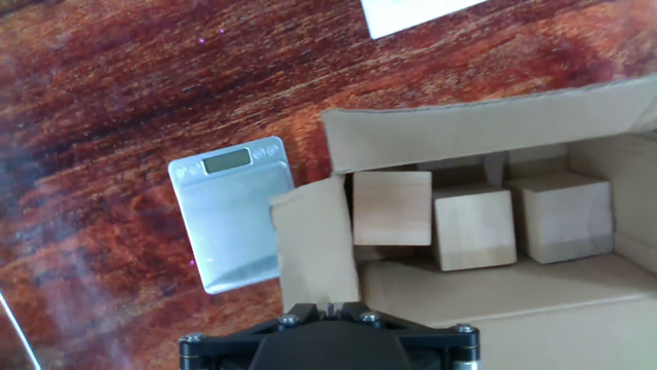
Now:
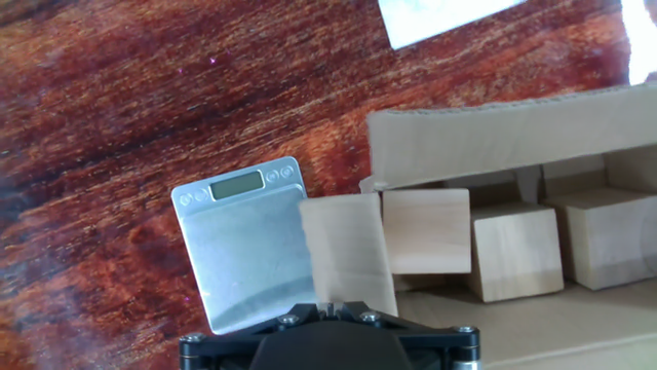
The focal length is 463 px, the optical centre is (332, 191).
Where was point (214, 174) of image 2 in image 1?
[207, 150]
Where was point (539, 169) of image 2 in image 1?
[505, 154]
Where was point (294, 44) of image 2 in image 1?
[281, 32]
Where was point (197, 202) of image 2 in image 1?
[191, 176]
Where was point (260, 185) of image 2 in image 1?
[248, 161]
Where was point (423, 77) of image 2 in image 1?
[400, 66]
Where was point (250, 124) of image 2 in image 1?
[240, 105]
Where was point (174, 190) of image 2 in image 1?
[170, 164]
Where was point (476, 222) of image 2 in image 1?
[437, 201]
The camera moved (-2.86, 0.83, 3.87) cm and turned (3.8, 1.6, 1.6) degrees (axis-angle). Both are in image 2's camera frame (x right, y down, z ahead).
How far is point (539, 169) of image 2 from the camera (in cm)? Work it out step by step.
In image 1: (505, 154)
Lens distortion: small
Without the rotation = (505, 154) rotated by (-3.8, -1.6, -1.6) degrees = (489, 180)
Parallax in x = 489 - 539 = -50 px
Pixels from centre = 489 - 332 = 157 px
Depth = (focal length × move right - pixels from centre × move ahead) / parallax = (463 × (-2.86) - 157 × 3.87) / (-50) = (-1324.18 - 607.59) / (-50) = -1931.77 / (-50) = 38.6 cm
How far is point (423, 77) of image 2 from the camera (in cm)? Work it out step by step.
In image 1: (400, 66)
Lens distortion: small
Without the rotation = (400, 66) rotated by (-3.8, -1.6, -1.6) degrees = (383, 97)
Parallax in x = 383 - 423 = -40 px
Pixels from centre = 383 - 332 = 51 px
Depth = (focal length × move right - pixels from centre × move ahead) / parallax = (463 × (-2.86) - 51 × 3.87) / (-40) = (-1324.18 - 197.37) / (-40) = -1521.55 / (-40) = 38.0 cm
